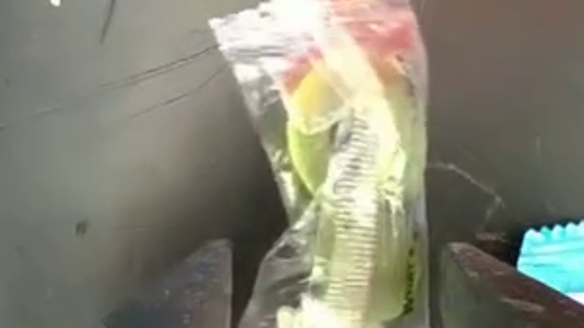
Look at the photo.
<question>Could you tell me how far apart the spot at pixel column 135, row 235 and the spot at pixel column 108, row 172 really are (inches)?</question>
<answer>0.5 in</answer>
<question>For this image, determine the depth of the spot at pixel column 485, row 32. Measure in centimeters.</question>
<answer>12.1 cm</answer>
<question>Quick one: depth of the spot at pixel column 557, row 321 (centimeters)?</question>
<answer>7.6 cm</answer>
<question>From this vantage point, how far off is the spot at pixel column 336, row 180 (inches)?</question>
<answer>4.6 in</answer>
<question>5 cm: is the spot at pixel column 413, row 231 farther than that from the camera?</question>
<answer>Yes</answer>
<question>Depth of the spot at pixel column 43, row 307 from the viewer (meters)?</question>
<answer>0.117 m</answer>
